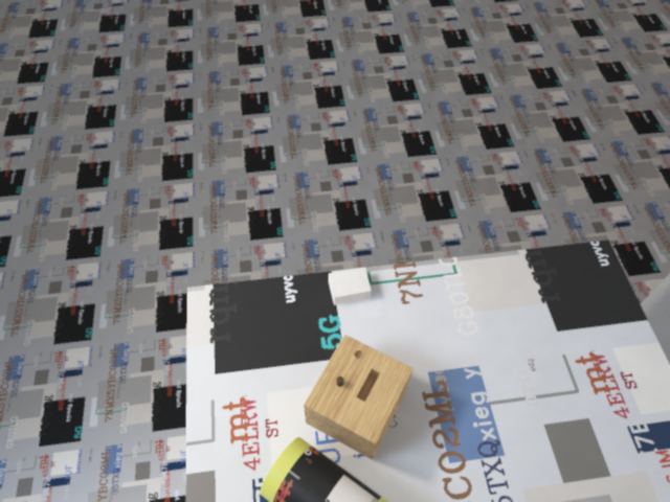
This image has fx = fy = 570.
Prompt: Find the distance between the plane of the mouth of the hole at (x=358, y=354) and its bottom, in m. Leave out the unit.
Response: 0.005

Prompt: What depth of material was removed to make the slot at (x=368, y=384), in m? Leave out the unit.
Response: 0.012

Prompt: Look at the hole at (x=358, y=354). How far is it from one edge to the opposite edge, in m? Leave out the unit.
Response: 0.009

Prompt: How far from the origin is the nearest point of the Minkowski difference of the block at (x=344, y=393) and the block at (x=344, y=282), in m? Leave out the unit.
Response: 0.066

